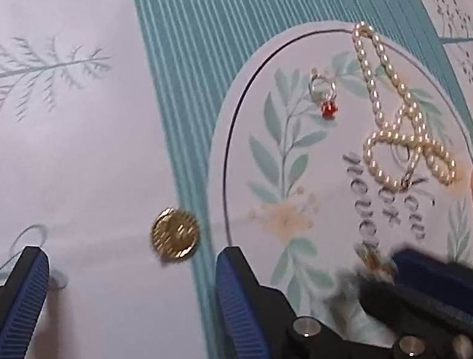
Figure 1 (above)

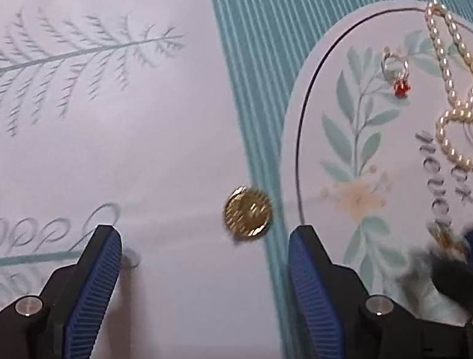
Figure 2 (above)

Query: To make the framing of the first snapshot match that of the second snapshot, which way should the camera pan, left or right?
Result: Left.
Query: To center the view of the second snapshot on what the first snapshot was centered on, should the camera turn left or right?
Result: Right.
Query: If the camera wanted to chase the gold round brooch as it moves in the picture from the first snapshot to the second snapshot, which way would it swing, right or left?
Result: Right.
